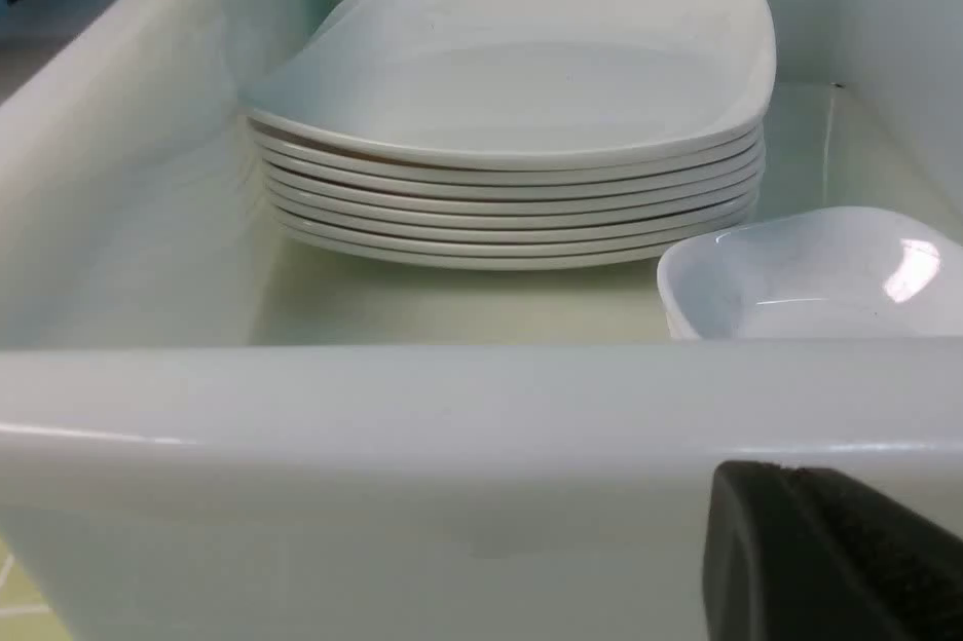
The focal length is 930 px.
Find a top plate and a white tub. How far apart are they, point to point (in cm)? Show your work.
Top plate: at (459, 77), depth ≈ 46.6 cm
White tub: at (76, 354), depth ≈ 16.0 cm
Difference across the image ≈ 13.7 cm
Depth difference = 46.6 − 16.0 = 30.6 cm
Total distance = √(difference across the image² + depth difference²) = √(13.7² + 30.6²) = 33.5 cm
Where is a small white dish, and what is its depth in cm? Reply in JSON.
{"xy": [839, 272], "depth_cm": 36.1}
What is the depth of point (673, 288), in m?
0.327
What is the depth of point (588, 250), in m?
0.393
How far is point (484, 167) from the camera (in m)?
0.374
